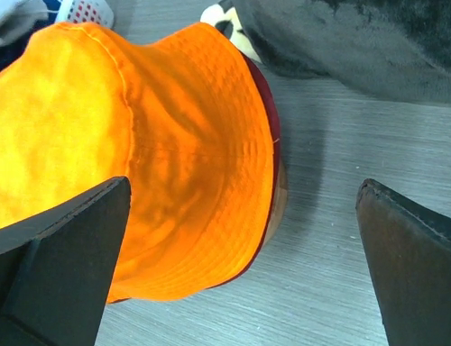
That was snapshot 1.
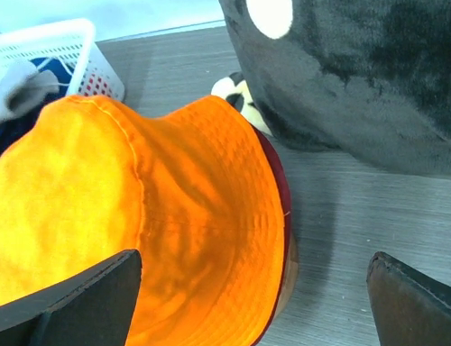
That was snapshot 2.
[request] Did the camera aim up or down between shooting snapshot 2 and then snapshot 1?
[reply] down
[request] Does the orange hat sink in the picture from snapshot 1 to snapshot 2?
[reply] yes
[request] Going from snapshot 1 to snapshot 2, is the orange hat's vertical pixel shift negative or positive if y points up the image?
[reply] negative
